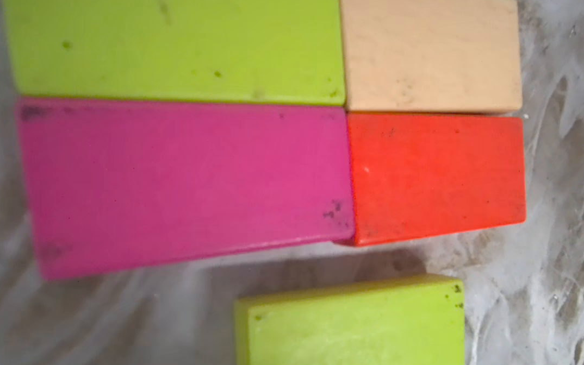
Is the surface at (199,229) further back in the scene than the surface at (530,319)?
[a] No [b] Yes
a
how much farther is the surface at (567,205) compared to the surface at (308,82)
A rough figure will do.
0.05m
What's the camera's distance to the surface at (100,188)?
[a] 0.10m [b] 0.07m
b
